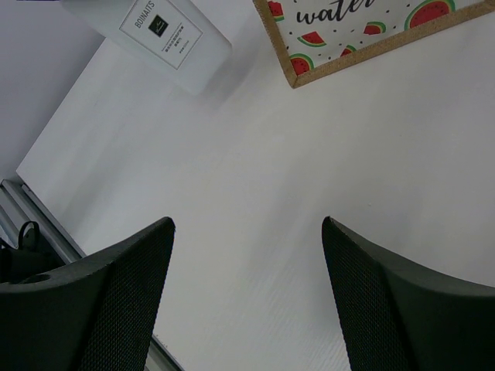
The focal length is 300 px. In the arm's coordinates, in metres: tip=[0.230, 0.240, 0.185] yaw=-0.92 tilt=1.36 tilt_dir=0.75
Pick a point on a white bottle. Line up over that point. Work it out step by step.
White bottle: at (167, 32)
Where the gripper would land: (333, 275)
Error right in the picture ≈ -0.109 m
Error up in the picture ≈ 0.236 m
Picture right, in the arm's axes = (cos(yaw), sin(yaw)) = (cos(-0.92), sin(-0.92)) = (0.606, -0.796)
Picture up, in the arm's axes = (-sin(yaw), cos(yaw)) = (0.796, 0.606)
Move = error right · picture right + error up · picture up = -0.109 · (0.606, -0.796) + 0.236 · (0.796, 0.606) = (0.122, 0.230) m
Target = tip + move = (0.230, 0.240) + (0.122, 0.230) = (0.352, 0.470) m
Length of the move = √(0.122² + 0.230²) = 0.260 m
Already lined up (within 0.02 m)? 0.260 ≥ 0.02, so no
